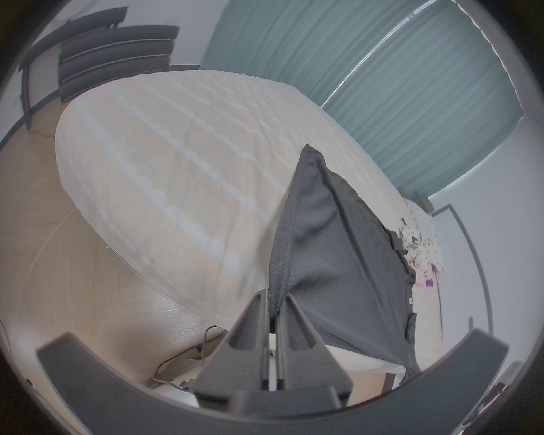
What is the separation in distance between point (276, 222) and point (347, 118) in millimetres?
1648

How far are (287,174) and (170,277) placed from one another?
0.818 feet

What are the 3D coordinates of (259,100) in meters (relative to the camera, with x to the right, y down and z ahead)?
(-0.038, -0.400, 0.419)

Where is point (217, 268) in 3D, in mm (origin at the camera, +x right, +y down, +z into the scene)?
(-56, 53, 145)

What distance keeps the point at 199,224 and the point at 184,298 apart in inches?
3.52

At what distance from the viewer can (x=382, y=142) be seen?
1235mm

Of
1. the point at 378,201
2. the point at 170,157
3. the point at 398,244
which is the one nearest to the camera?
the point at 170,157

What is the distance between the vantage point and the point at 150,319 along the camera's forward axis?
33.5cm

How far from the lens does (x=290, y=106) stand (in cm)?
55.9

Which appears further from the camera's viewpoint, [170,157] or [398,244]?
[398,244]

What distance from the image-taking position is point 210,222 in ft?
0.523

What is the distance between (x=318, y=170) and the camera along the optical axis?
1.083ft

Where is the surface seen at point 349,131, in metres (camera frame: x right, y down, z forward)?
(0.831, -0.915, 1.318)

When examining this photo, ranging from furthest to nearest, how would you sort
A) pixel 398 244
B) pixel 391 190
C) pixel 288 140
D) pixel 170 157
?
pixel 391 190
pixel 398 244
pixel 288 140
pixel 170 157

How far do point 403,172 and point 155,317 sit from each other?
2.344 meters

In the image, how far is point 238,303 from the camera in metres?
0.146

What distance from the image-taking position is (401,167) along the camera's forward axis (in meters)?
1.302

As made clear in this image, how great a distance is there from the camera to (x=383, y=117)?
1069 millimetres

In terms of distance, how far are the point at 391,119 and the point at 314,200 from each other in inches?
65.59

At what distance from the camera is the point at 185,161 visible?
17.5cm

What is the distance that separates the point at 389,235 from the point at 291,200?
412mm

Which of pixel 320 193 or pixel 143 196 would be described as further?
pixel 320 193

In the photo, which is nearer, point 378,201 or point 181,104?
point 181,104
